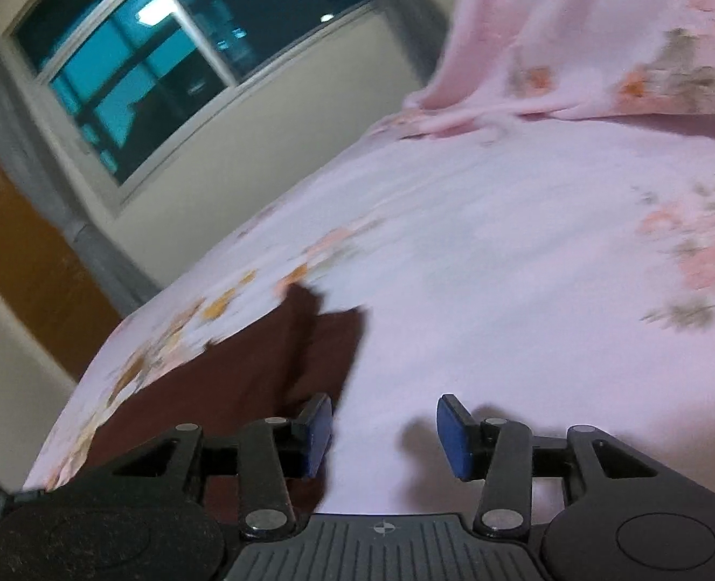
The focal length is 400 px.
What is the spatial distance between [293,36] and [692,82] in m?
1.748

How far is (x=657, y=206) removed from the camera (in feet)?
0.607

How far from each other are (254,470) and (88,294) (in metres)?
2.391

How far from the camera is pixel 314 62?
154.1 centimetres

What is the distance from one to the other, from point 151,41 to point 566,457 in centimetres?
215.7

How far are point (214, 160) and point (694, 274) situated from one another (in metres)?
1.860

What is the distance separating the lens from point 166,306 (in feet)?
2.975

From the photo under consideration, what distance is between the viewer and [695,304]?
5.05 inches

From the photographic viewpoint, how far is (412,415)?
7.33 inches

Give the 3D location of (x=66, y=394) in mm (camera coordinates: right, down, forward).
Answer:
(-2002, 671, 2140)

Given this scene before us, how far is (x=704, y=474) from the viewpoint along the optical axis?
0.082 meters

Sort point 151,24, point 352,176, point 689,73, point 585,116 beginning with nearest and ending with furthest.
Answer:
point 689,73
point 585,116
point 352,176
point 151,24

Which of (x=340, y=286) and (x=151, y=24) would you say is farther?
(x=151, y=24)

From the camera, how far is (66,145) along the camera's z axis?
1.601 meters

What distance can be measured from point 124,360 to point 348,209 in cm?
65.5

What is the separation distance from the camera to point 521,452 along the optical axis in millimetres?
77

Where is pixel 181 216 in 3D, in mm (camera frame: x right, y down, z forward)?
(-855, -363, 1795)

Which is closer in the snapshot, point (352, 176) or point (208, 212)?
point (352, 176)

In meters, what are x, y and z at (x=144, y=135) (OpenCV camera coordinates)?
(-1.059, -0.772, 1.683)

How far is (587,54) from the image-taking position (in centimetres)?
29.1

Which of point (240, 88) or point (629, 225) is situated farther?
point (240, 88)

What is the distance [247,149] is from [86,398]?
50.03 inches

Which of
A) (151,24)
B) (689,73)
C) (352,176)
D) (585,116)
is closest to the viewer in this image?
(689,73)
